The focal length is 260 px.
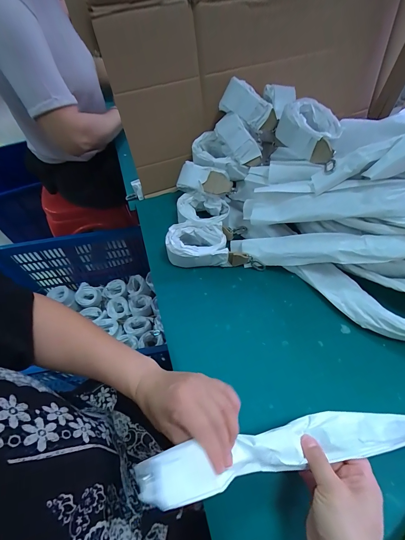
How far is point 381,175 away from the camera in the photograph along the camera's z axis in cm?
38.3

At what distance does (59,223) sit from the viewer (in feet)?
3.357

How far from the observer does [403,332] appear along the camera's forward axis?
1.252 feet

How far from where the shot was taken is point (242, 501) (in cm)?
30.2

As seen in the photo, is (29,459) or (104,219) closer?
(29,459)

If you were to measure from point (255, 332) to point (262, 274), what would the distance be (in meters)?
0.110

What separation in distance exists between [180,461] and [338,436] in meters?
0.183

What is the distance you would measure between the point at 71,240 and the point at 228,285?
30.44 inches

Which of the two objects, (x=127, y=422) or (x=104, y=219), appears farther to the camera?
(x=104, y=219)

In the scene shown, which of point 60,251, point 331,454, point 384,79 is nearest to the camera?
point 331,454

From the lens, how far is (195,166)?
0.514 meters

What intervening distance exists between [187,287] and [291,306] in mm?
180

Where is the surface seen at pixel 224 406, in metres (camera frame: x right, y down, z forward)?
(0.023, 0.141, 0.273)

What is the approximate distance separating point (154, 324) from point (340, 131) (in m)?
0.906

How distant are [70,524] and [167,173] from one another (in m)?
0.578

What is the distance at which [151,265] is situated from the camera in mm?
514

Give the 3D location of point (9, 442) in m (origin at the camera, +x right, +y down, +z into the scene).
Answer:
(-0.135, 0.120, 0.184)

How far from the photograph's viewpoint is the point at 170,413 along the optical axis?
260 mm

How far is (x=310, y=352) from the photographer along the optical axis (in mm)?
399

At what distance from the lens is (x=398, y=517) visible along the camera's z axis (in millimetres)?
291

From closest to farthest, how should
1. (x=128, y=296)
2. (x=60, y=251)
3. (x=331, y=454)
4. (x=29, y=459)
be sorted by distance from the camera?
1. (x=29, y=459)
2. (x=331, y=454)
3. (x=60, y=251)
4. (x=128, y=296)

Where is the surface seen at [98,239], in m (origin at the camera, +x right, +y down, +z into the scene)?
(-0.393, -0.114, 0.999)

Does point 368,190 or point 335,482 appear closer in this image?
point 335,482
